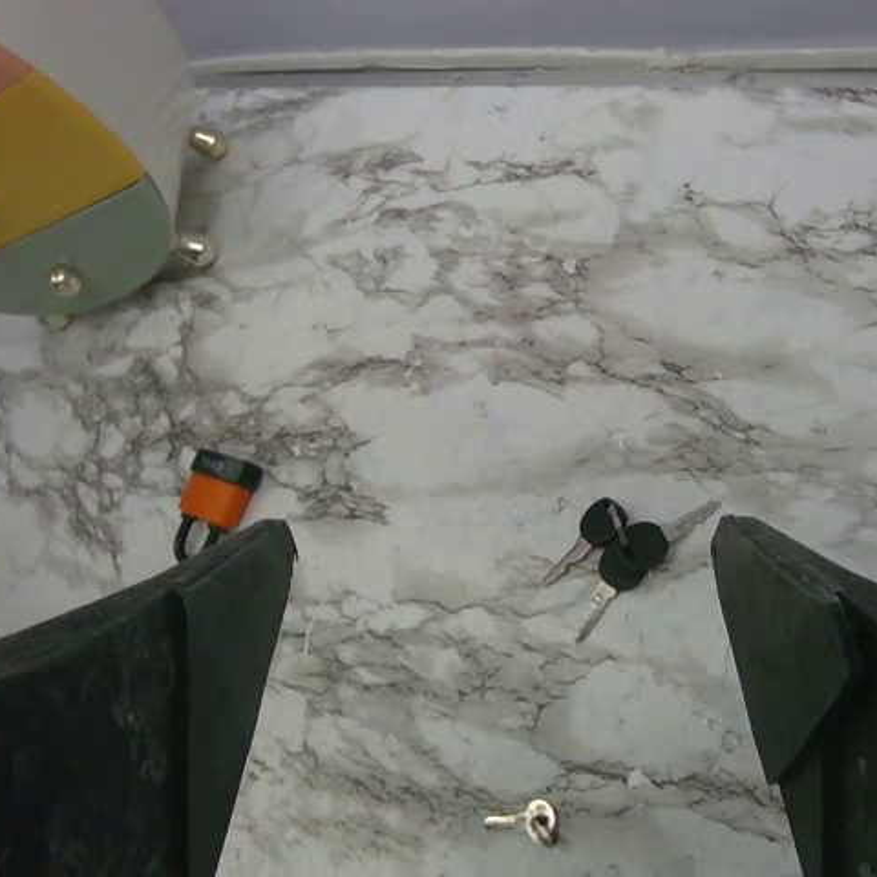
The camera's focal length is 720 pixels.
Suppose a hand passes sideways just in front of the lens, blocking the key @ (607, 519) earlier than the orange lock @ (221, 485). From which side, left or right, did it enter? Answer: right
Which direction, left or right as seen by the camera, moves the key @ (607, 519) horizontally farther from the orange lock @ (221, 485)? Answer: right
